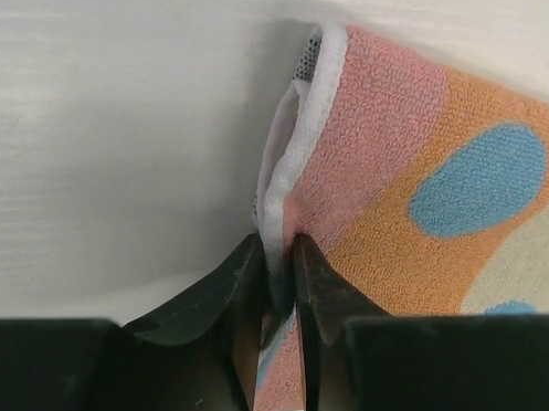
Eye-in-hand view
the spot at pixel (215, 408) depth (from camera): 7 cm.
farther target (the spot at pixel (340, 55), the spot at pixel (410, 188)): The spot at pixel (410, 188).
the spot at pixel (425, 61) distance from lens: 13 cm.
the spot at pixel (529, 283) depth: 19 cm.
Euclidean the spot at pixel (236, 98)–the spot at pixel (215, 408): 8 cm.
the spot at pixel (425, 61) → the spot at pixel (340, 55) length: 3 cm.
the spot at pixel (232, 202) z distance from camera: 14 cm.
